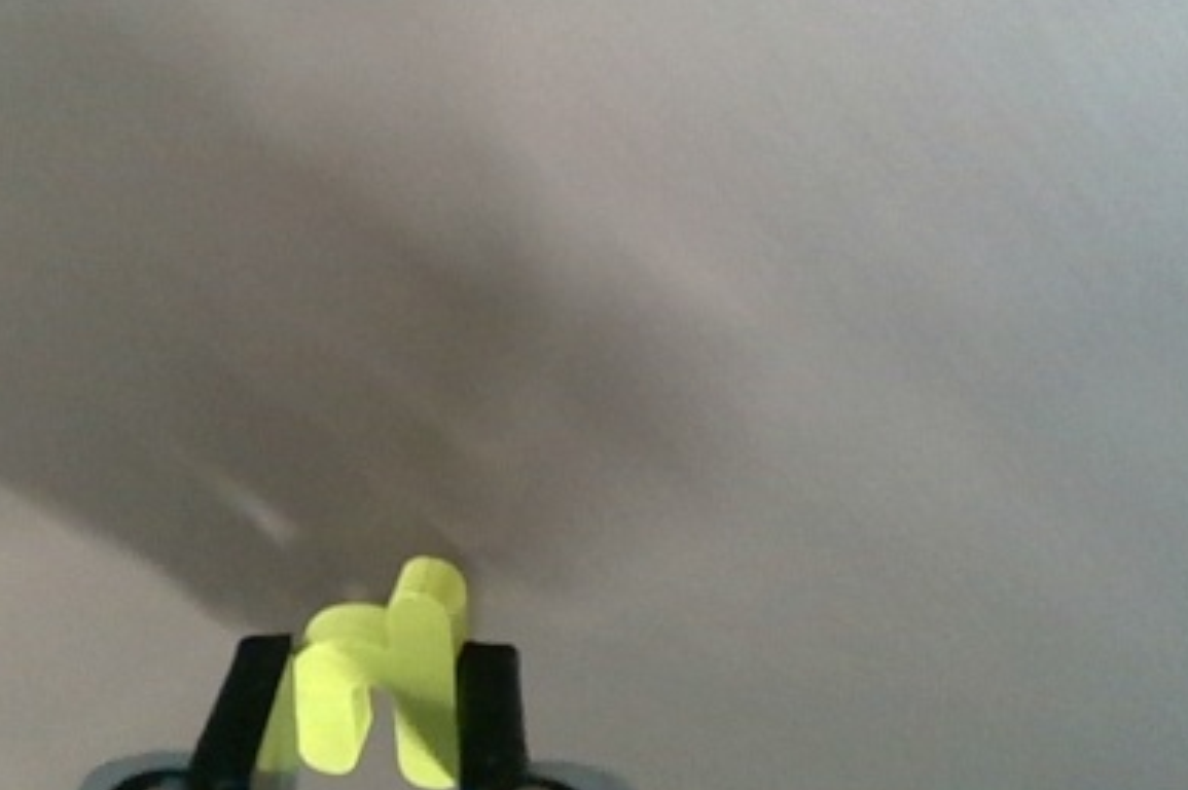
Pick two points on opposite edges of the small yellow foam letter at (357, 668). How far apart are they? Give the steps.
Real size ≈ 2.1 cm
Opposite edges: (294, 665), (454, 675)
Apparent size = √((454 − 294)² + (675 − 665)²) = 160 px
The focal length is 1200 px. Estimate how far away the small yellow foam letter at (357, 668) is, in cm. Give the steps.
Depth = focal length × real size ÷ apparent size = 1200 × 2.1 ÷ 160 = 15.8 cm
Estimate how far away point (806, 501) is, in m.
0.151
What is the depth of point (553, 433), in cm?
15.2
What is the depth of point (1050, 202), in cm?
12.8
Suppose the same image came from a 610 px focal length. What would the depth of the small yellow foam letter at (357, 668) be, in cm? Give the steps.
Depth = focal length × real size ÷ apparent size = 610 × 2.1 ÷ 160 = 8.0 cm
